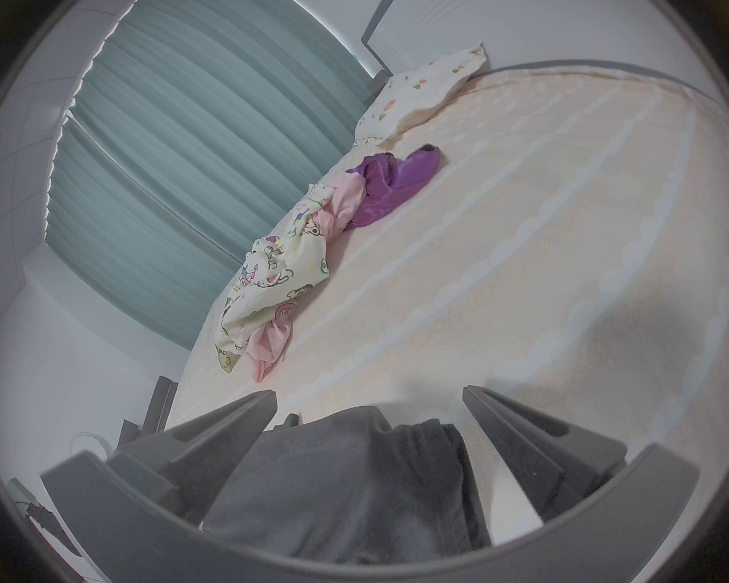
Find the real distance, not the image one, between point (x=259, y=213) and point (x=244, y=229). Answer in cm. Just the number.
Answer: 19.0
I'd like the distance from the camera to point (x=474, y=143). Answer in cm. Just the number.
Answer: 24.4
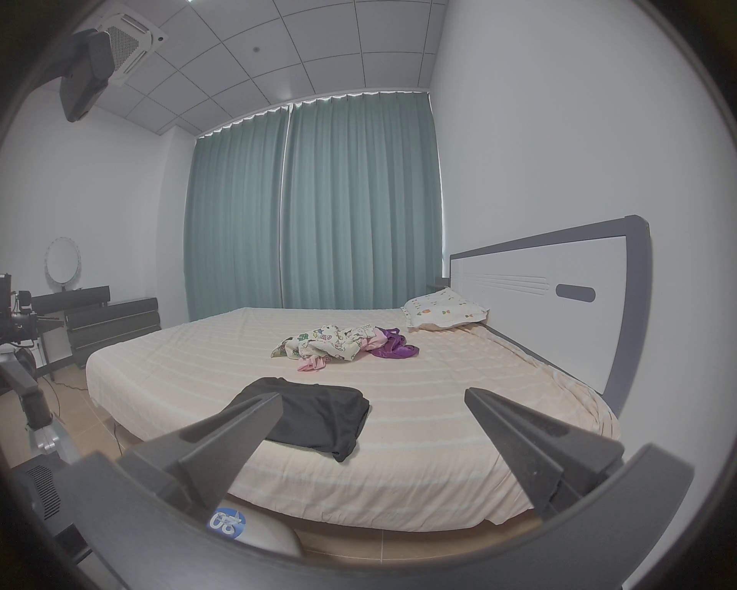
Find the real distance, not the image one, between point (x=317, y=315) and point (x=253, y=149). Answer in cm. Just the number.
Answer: 222.6
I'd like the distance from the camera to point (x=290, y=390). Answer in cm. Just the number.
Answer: 46.2
